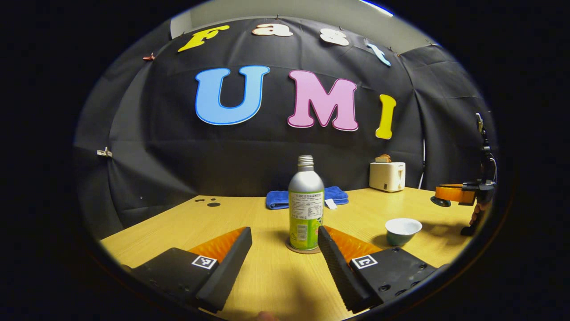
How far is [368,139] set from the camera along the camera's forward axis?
67.5cm

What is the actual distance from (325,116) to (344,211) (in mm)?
472

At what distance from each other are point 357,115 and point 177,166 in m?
0.948

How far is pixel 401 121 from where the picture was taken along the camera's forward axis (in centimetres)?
67.8

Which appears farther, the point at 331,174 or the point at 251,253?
the point at 331,174

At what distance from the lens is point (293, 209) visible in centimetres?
23.7

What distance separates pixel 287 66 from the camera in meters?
0.566

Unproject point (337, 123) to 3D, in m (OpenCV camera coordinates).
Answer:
(0.252, -0.211, 0.629)

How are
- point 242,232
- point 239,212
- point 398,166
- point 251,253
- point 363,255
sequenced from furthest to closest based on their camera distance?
point 398,166 > point 239,212 > point 251,253 > point 242,232 > point 363,255

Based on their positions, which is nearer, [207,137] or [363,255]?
[363,255]

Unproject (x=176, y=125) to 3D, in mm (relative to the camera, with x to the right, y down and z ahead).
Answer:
(-514, -201, 510)

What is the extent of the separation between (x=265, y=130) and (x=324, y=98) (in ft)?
1.112

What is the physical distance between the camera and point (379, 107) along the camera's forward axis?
665mm

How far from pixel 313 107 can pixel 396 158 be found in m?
0.628

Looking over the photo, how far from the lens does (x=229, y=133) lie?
1.839 feet

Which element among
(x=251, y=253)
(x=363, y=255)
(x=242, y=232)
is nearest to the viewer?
(x=363, y=255)

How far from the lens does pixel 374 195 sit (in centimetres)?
59.3

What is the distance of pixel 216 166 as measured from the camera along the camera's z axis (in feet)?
1.878

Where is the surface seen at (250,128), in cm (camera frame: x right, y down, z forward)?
(-14.4, -16.2, 57.4)

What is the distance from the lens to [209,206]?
496 millimetres

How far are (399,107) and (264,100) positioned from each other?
889mm

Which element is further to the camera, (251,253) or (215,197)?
(215,197)

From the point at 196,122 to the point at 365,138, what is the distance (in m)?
0.851
